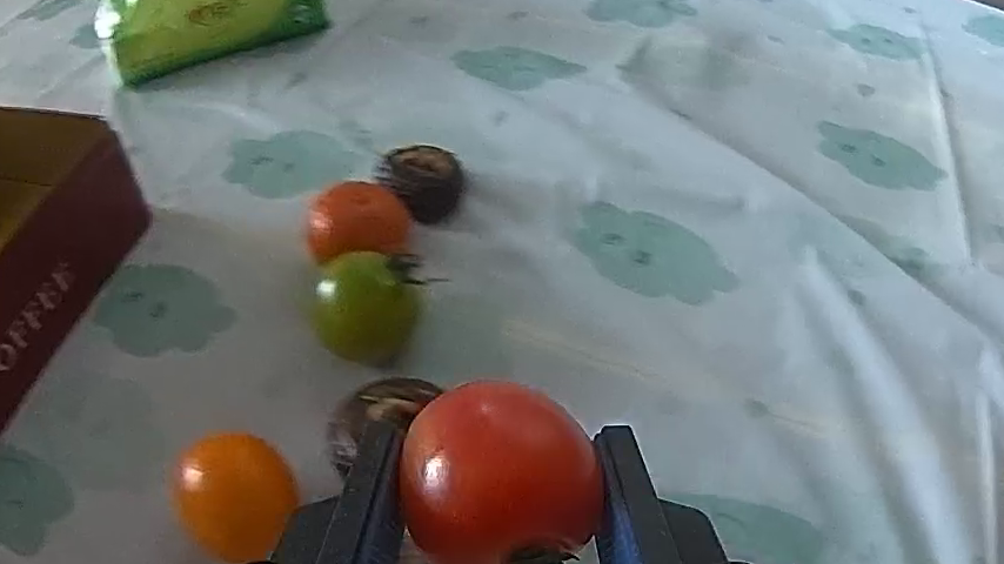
If this scene were split into depth-ordered layers for compositing, would the layer for the green tomato at (363, 311) sit above the layer for the small red tomato at (501, 487)?
Answer: No.
To push the orange at (233, 487) away from the small red tomato at (501, 487), which side of the orange at (233, 487) does my hand go on, left or right, from the camera's view?
Answer: Right.
In the camera image, which way should you move to go from the orange at (233, 487) toward the small red tomato at (501, 487), left or right?
Answer: Right.
Suppose a depth sensor read the green tomato at (363, 311) as exactly as far away as the small red tomato at (501, 487), and the reading for the small red tomato at (501, 487) was accurate. Was the reading for the green tomato at (363, 311) too low or too high?
Answer: Too low.
